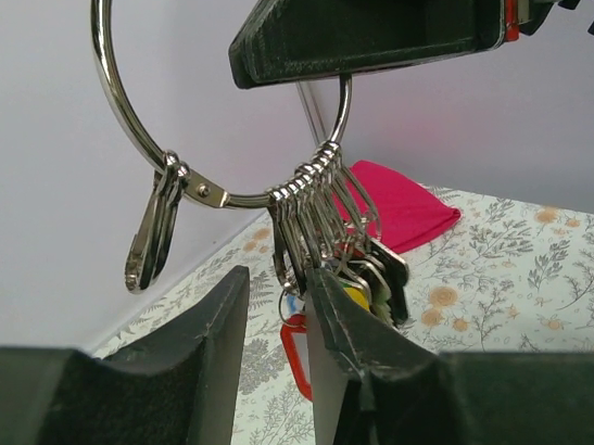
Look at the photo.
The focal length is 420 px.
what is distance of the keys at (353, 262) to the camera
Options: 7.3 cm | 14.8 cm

14.8 cm

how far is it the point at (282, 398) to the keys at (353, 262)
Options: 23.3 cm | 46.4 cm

46.4 cm

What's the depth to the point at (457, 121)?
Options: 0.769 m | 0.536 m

0.769 m

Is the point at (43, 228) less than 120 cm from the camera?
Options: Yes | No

Yes

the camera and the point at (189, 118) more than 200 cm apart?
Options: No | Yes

No

